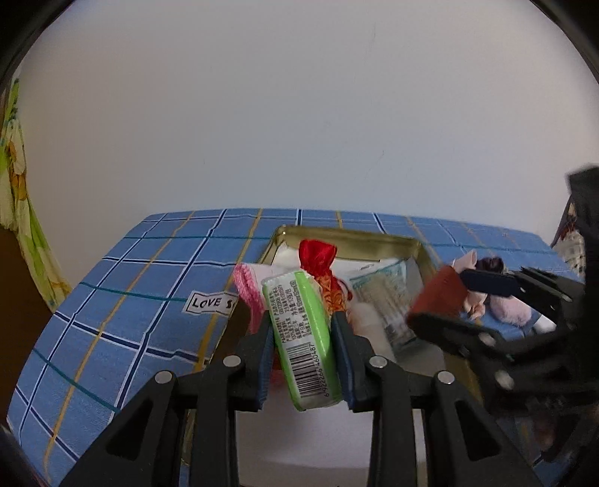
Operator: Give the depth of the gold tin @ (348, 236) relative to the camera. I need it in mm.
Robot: It's 307 millimeters away.
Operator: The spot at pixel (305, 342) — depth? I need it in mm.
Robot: Maybe 97 millimeters.
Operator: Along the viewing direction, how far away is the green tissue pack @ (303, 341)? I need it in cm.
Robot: 9.7 centimeters, roughly.
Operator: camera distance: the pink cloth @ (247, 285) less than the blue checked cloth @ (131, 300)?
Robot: yes
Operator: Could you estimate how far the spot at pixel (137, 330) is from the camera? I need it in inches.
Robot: 7.9 inches, roughly.
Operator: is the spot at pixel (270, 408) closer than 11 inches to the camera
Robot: yes
